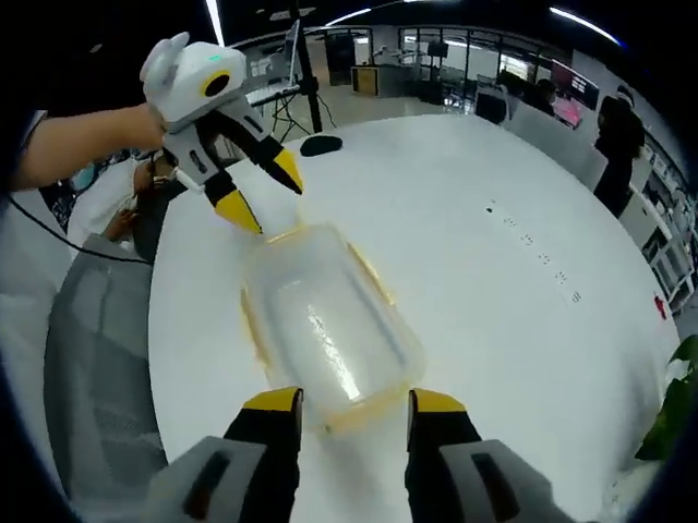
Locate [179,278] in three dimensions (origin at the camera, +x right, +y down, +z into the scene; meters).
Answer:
(-0.282, 0.000, 0.301)

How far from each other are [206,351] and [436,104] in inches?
197.07

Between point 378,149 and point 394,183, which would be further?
point 378,149

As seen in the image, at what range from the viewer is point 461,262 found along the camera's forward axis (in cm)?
27.5

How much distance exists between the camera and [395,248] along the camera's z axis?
0.29 m

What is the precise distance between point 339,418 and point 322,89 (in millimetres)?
6444

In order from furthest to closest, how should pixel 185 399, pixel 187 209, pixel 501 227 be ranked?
pixel 187 209, pixel 501 227, pixel 185 399

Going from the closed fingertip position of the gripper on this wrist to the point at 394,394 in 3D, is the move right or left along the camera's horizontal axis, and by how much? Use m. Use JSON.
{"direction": "right", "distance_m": 0.030}

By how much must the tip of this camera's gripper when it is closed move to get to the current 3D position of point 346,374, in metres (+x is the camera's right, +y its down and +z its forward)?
(-0.016, 0.039, 0.084)

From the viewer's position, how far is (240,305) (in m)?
0.26

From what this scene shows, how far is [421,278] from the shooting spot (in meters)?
0.27

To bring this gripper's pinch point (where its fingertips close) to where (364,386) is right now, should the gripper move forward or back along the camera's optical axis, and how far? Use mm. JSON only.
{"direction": "forward", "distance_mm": 76}

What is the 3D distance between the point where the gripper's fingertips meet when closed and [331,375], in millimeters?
99

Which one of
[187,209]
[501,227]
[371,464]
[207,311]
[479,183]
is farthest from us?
[187,209]

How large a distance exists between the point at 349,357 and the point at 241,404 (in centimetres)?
12.8

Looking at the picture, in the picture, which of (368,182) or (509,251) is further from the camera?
(368,182)

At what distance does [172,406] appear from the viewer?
0.612 feet

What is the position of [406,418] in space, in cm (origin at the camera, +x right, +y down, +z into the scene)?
(5.2, 13.1, 18.2)

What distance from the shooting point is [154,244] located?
1.688ft

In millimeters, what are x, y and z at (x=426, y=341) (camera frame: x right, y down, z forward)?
(79, 66, 223)

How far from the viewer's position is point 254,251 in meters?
0.31

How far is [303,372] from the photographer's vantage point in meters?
0.21

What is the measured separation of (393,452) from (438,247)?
25.1 centimetres

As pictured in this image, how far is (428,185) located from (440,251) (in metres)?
0.16

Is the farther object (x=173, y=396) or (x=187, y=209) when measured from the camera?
(x=187, y=209)

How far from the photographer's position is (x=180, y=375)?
212 millimetres

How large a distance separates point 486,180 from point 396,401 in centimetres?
44.6
